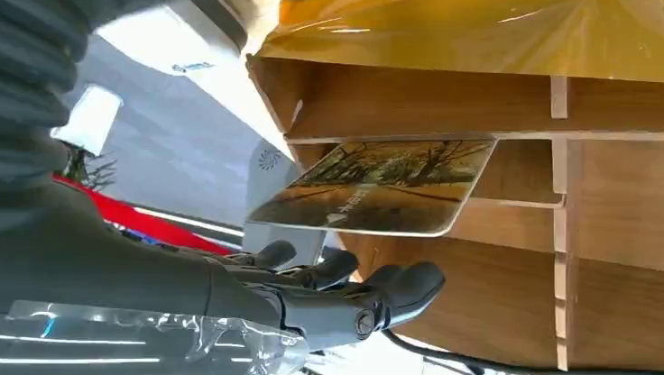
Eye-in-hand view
the printed landscape card seen at (377, 188) distance from lens: 10.0 centimetres.
range to the spot at (515, 51): 9.2 centimetres.
